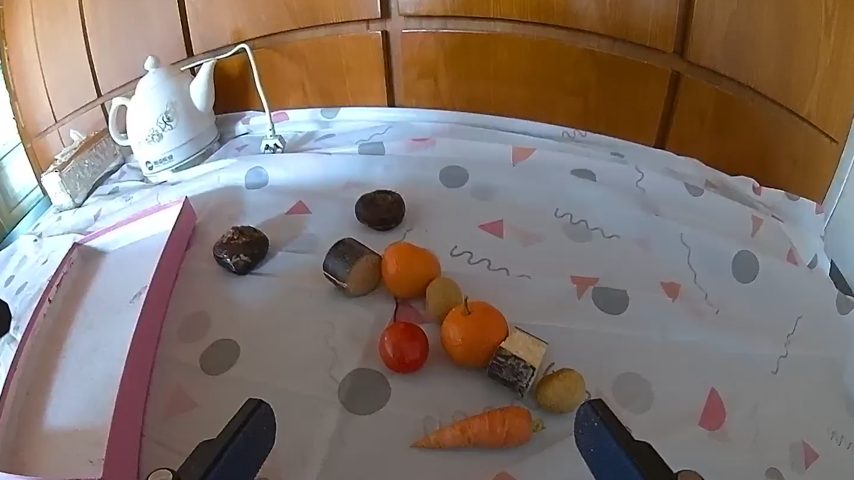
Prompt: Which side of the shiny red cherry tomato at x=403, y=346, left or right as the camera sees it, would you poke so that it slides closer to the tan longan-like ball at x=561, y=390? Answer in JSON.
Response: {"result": "left"}

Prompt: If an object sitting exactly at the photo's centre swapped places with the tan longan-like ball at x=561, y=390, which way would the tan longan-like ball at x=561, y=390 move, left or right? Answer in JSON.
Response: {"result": "left"}

